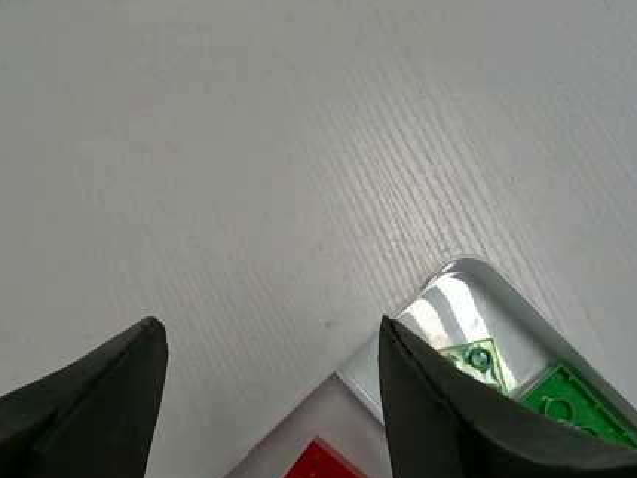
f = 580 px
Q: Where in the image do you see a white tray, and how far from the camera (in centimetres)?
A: (459,267), 28.6 centimetres
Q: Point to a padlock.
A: I can't find the padlock in this picture.
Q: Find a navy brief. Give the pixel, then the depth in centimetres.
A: I can't tell, because I don't see any navy brief.
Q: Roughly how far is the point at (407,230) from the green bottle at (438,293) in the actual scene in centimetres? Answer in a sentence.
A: I'd need a view that shows the green bottle, and this one doesn't.
